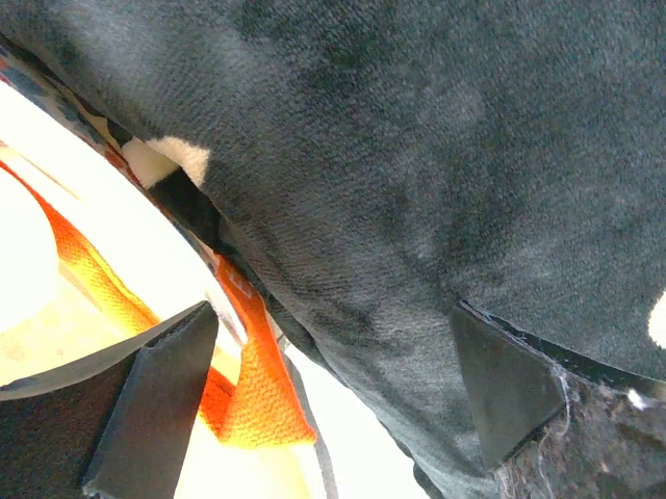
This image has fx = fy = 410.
<question>is the black cloth seen at (437,157) closer than 20 centimetres to the camera
Return a boolean.</question>
<answer>True</answer>
<question>Checking: how far is the spot at pixel (326,357) from my camera right now in centimeters? Tell me briefly.</question>
<answer>Approximately 26.2 centimetres.</answer>
<question>How far off is the spot at pixel (584,392) from whoever took this picture in centimeters? Tell me briefly.</question>
<answer>About 6.3 centimetres from the camera.</answer>
<question>How far is the spot at pixel (453,159) to the black cloth seen at (437,157) in centimeters? Tell me briefly.</question>
<answer>approx 0.5 centimetres</answer>
<question>Where along the depth axis is the spot at pixel (567,213), counting from the camera in centimeters? Tell me briefly.</question>
<answer>Estimated at 12.6 centimetres.</answer>
<question>What is the Euclidean distance between the spot at pixel (404,391) and the spot at pixel (584,392) in centimeters? Tell me briefly.</question>
<answer>14.7 centimetres</answer>
